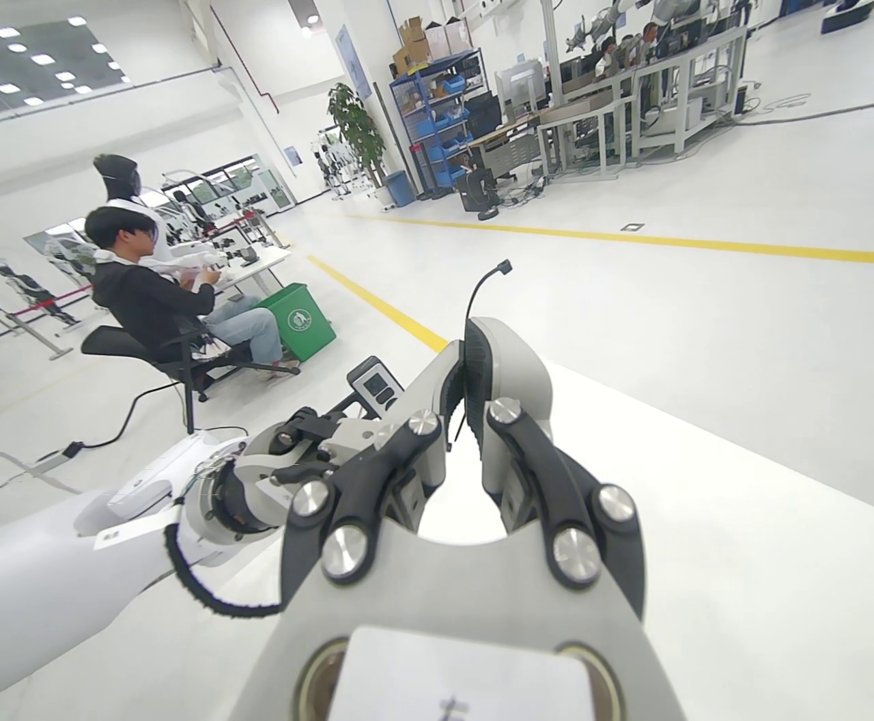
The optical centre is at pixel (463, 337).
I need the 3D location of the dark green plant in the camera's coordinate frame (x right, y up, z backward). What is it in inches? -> (-64.6, 127.8, -184.2)
